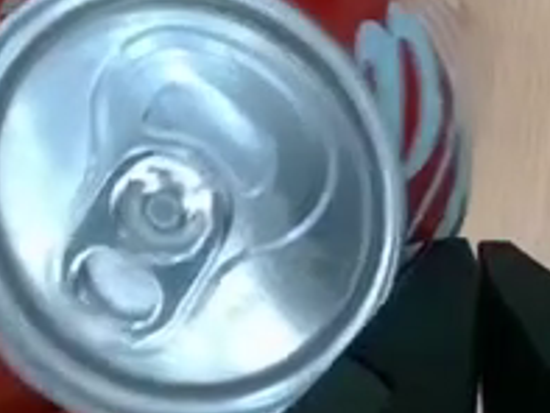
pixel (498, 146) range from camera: 8.2 in
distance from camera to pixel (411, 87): 4.2 in
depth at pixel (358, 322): 3.9 in
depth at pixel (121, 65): 3.9 in
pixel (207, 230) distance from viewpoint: 4.0 in
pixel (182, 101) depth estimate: 3.9 in
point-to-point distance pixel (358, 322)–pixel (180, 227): 0.9 in
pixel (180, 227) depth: 4.0 in
